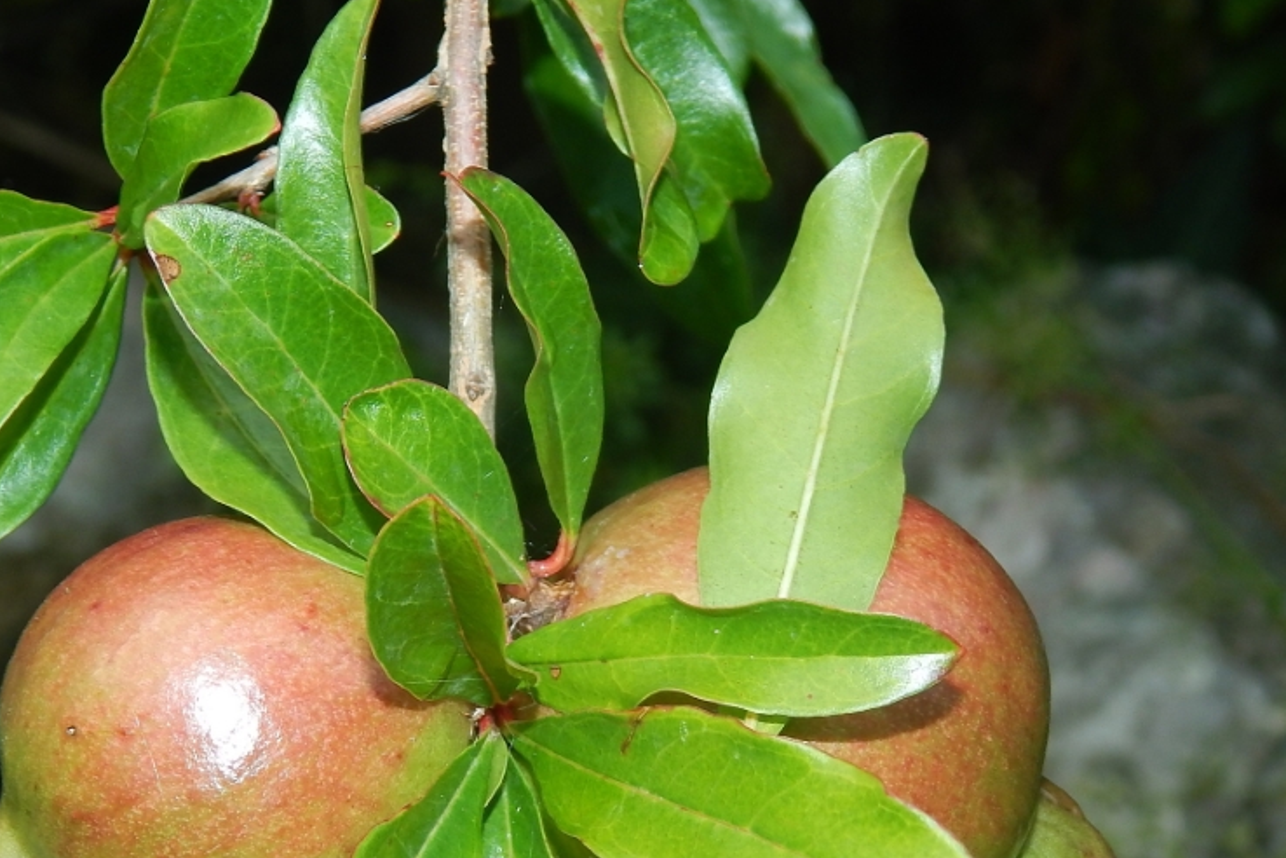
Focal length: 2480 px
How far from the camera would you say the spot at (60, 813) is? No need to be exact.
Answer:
Somewhere near 0.34 metres.
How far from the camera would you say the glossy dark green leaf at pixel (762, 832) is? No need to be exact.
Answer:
Somewhere near 0.30 metres.
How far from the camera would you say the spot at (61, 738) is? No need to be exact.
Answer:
Somewhere near 0.34 metres.
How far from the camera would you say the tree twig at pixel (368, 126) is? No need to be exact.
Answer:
Somewhere near 0.37 metres.
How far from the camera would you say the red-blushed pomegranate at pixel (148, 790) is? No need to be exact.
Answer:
Somewhere near 0.33 metres.
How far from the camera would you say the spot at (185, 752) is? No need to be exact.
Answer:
Somewhere near 0.33 metres.
